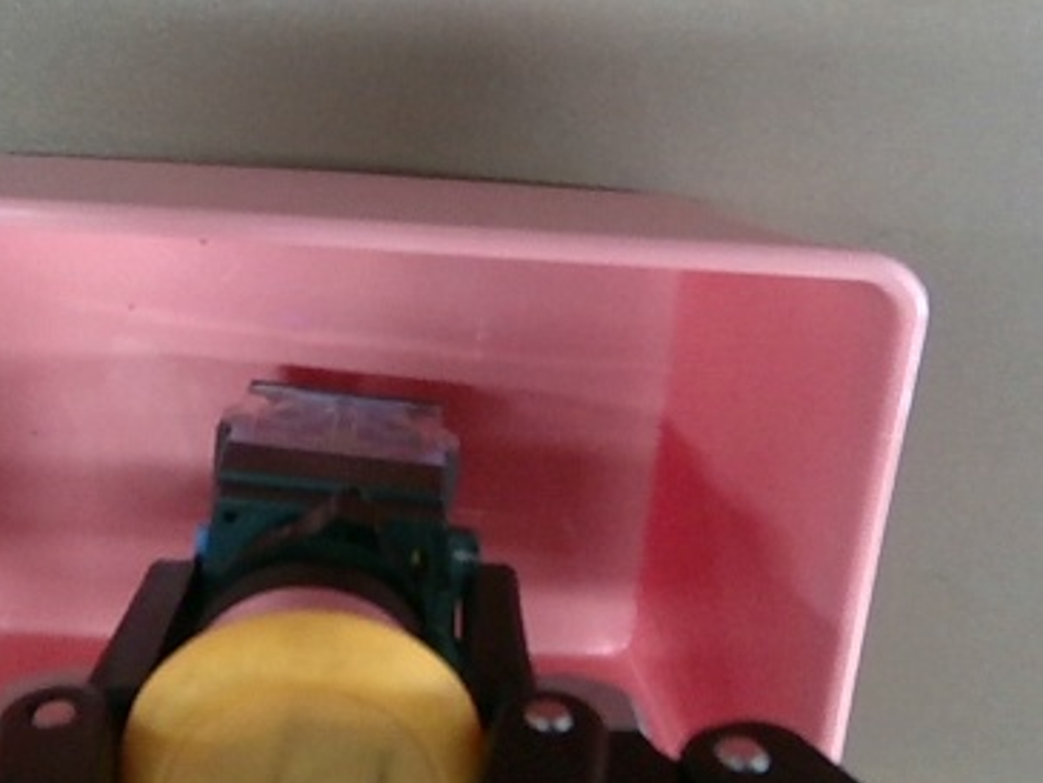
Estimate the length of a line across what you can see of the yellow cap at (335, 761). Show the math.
Actual size ≈ 3.7 cm
Endpoints: (124, 761), (478, 761)
Size in pixels = 478 - 124 = 354 px
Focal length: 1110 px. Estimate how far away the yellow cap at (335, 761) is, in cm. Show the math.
Depth = focal length × actual size / size in pixels = 1110 × 3.7 / 354 = 11.6 cm
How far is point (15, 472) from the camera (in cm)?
20.5
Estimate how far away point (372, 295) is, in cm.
20.1
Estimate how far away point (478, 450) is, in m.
0.209
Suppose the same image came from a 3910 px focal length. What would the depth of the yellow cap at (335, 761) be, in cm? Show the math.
Depth = focal length × actual size / size in pixels = 3910 × 3.7 / 354 = 40.9 cm
